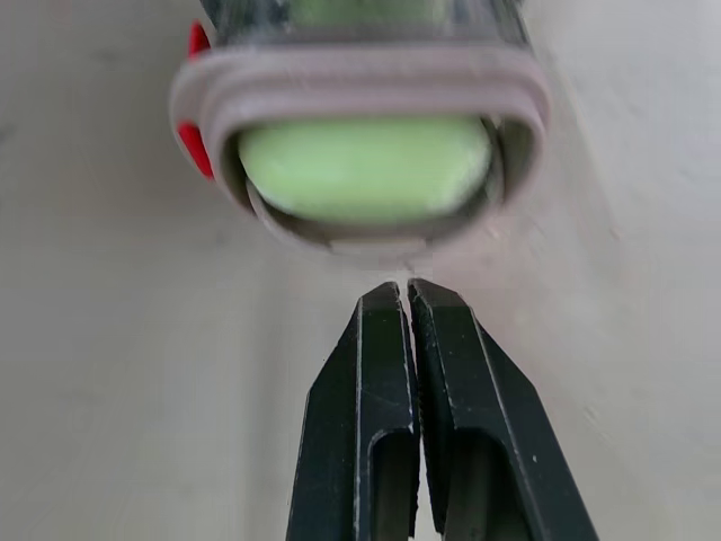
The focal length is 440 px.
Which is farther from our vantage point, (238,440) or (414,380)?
(238,440)

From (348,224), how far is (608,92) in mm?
105

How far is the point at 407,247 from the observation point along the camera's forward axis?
99 millimetres

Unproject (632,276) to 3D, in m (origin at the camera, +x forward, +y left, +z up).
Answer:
(0.117, -0.072, -0.002)

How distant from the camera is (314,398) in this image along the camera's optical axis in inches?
2.50

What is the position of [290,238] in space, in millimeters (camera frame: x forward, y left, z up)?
(92, 15, 6)

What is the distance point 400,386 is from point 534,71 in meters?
0.055

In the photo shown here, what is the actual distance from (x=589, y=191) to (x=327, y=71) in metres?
0.090

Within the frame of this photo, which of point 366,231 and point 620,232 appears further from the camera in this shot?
point 620,232

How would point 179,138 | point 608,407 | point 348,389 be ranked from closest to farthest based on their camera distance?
point 348,389, point 179,138, point 608,407

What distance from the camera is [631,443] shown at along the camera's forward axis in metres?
0.102

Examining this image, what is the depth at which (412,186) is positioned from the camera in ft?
0.252

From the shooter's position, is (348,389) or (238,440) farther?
(238,440)

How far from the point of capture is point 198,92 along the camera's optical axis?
2.93 inches

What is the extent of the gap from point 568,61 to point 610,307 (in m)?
0.080

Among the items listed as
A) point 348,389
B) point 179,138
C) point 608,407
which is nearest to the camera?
point 348,389

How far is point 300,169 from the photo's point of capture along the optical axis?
0.076 metres

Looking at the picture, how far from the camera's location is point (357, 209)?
79 mm

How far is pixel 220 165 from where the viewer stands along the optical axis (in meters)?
0.080

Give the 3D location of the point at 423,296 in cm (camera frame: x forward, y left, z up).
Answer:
(8.7, -1.2, -0.5)

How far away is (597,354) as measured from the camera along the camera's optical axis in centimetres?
10.9
